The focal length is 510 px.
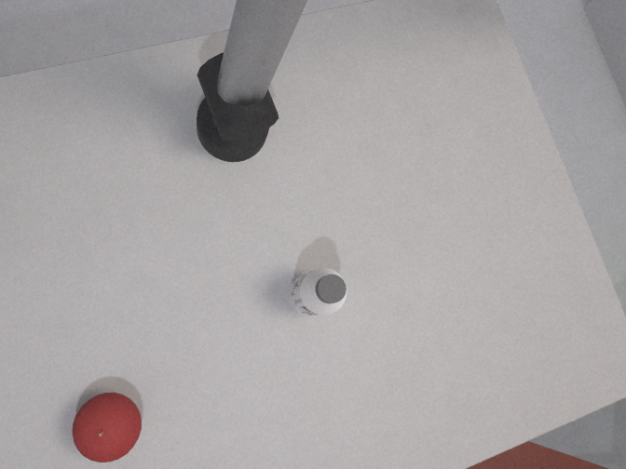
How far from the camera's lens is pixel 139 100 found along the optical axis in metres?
0.629

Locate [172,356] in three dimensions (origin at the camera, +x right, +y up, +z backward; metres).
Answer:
(-0.163, -0.142, -0.584)

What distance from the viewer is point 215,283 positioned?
24.02 inches

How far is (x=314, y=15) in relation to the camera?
70.4cm

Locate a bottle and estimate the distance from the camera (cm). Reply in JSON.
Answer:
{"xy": [319, 292], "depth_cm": 52.6}

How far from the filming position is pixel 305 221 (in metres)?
0.649

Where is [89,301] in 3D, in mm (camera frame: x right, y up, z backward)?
(-257, -77, -574)

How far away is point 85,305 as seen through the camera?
572mm

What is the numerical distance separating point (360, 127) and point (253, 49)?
289 mm

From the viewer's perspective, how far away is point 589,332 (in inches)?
27.99

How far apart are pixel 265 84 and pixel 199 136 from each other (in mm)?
161

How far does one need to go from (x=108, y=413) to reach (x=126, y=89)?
0.384 metres

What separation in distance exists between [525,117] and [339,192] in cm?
30.4

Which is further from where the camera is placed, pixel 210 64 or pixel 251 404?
pixel 251 404

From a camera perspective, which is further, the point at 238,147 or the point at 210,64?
the point at 238,147

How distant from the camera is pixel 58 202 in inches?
23.05

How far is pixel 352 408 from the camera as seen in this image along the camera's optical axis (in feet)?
2.037
